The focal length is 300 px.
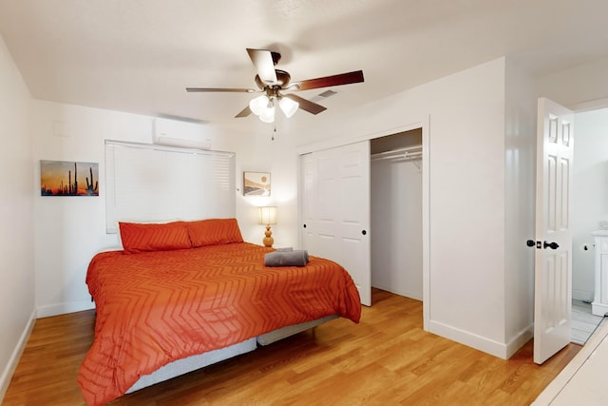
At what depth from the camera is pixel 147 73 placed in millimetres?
2576

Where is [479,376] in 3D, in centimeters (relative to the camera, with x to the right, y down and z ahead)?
(123, 121, 208)

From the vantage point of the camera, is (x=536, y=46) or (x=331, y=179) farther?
(x=331, y=179)

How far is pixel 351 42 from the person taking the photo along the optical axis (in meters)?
2.11

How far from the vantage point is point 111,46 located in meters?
2.13

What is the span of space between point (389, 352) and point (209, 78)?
9.15 feet

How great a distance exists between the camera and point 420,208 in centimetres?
371

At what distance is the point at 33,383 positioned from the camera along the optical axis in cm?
201

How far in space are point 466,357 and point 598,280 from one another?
6.75 ft

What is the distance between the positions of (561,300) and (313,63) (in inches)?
112

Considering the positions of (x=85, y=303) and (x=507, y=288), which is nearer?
(x=507, y=288)

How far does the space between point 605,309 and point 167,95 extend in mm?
5033

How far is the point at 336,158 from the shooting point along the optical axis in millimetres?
3781

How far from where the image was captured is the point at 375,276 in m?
4.30

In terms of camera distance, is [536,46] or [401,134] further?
[401,134]

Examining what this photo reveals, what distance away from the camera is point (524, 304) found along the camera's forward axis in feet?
8.44

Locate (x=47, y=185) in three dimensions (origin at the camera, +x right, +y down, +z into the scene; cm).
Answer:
(-277, -18, 322)

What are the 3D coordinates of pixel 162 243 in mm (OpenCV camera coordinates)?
(-1584, 459, 3342)

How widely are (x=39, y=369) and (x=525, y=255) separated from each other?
3.95 metres

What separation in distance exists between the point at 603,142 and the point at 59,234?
6.26m

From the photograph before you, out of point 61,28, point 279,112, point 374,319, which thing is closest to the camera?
point 61,28

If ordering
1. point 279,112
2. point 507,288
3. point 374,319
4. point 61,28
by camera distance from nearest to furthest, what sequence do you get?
point 61,28
point 507,288
point 374,319
point 279,112

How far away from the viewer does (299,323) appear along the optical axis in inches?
91.4
